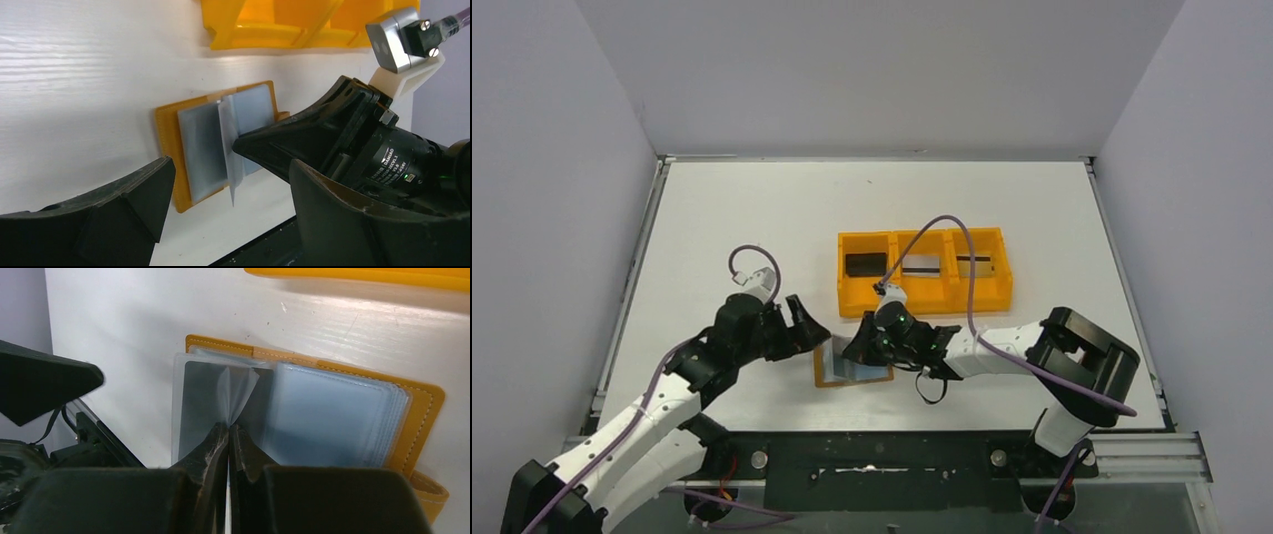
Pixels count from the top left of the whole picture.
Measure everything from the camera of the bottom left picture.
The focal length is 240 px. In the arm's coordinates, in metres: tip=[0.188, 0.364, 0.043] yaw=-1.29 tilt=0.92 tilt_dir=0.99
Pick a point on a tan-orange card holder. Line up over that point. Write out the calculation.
Tan-orange card holder: pixel (424, 406)
Going straight down, the gripper lands at: (228, 429)
Error right in the image ≈ 0.091 m
Error up in the image ≈ 0.024 m
Image right, in the arm's axes = (cos(yaw), sin(yaw)) = (cos(-1.29), sin(-1.29)) = (0.277, -0.961)
Image up, in the arm's axes = (-sin(yaw), cos(yaw)) = (0.961, 0.277)
Move = error right · image right + error up · image up = 0.091 · (0.277, -0.961) + 0.024 · (0.961, 0.277) = (0.048, -0.081) m
New position = tip + move = (0.188, 0.364) + (0.048, -0.081) = (0.236, 0.283) m
Length of the move = √(0.048² + (-0.081)²) = 0.094 m
Lined up before the move (within 0.02 m)? 0.094 ≥ 0.02, so no
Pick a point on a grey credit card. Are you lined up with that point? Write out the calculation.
Grey credit card: pixel (202, 404)
Going straight down, the gripper lands at: (228, 429)
Error right in the image ≈ -0.012 m
Error up in the image ≈ 0.017 m
Image right, in the arm's axes = (cos(yaw), sin(yaw)) = (cos(-1.29), sin(-1.29)) = (0.277, -0.961)
Image up, in the arm's axes = (-sin(yaw), cos(yaw)) = (0.961, 0.277)
Move = error right · image right + error up · image up = -0.012 · (0.277, -0.961) + 0.017 · (0.961, 0.277) = (0.013, 0.016) m
New position = tip + move = (0.188, 0.364) + (0.013, 0.016) = (0.201, 0.380) m
Length of the move = √(0.013² + 0.016²) = 0.021 m
Lined up (within 0.02 m)? 0.021 ≥ 0.02, so no
